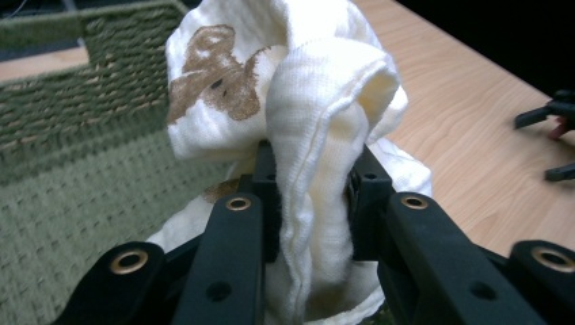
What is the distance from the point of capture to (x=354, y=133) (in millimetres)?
83

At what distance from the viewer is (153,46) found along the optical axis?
0.290 metres

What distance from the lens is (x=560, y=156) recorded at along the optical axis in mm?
429

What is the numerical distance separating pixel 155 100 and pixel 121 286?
324 millimetres

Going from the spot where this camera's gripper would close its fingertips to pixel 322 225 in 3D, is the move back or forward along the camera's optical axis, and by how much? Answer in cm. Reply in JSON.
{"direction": "back", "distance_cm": 2.8}

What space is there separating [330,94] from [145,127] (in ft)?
0.963

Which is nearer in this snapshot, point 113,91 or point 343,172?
point 343,172

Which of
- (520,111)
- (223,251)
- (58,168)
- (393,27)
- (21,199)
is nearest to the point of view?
(223,251)

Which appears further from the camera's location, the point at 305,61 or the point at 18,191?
the point at 18,191

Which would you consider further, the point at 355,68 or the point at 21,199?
the point at 21,199

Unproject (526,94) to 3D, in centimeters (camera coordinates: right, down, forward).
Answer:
(42.9, -12.3, 52.4)

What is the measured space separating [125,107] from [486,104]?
0.526 metres

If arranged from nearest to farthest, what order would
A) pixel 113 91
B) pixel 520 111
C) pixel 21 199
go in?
1. pixel 21 199
2. pixel 113 91
3. pixel 520 111

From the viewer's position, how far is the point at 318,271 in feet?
0.279

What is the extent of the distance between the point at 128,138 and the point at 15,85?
95 millimetres

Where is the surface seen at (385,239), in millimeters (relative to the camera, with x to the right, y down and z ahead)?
(26, 20, 78)

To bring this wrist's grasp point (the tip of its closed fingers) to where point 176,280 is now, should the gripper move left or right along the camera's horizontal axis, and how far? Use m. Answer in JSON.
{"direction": "left", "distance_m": 0.035}

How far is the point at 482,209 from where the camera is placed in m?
0.340

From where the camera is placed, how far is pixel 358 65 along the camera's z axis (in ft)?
0.263

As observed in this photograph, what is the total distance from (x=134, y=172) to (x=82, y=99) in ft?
0.291

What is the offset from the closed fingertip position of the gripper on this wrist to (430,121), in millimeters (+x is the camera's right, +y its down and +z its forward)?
(197, -62, 312)

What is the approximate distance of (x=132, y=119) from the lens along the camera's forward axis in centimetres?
32.1

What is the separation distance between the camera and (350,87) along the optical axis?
0.256 ft

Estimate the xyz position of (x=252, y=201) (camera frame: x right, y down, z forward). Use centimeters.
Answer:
(-0.9, 1.0, 7.6)

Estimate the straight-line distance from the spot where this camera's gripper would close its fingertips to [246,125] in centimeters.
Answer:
3.0

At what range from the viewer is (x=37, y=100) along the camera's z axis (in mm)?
261

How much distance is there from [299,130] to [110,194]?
9.97 inches
